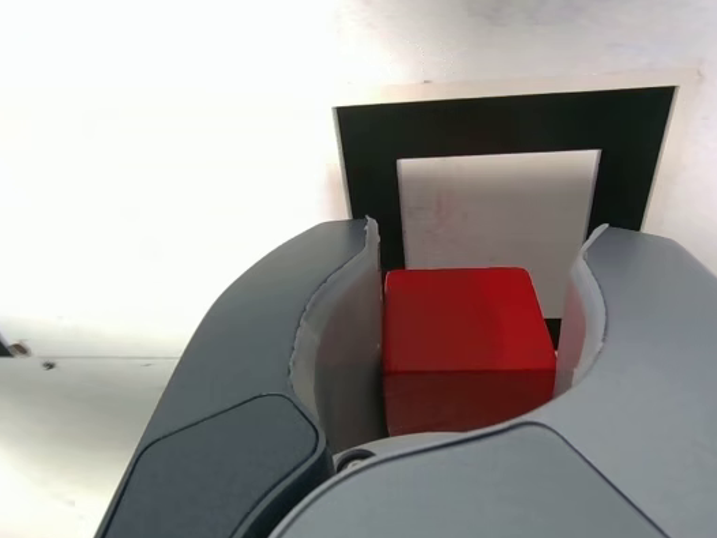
* **camera-to-spot at pixel (455, 96) distance (centimetres):** 15.3
* **the spot at pixel (55, 42) to the spot at pixel (205, 277) dist (centimetres):** 9.0
* **the spot at pixel (318, 11)-to-spot at pixel (209, 206) depth gap (centimetres):** 4.3
* **depth reading for the spot at pixel (588, 14) (centimetres):** 13.6
* **estimated depth of the spot at pixel (55, 42) (centimetres):** 15.7
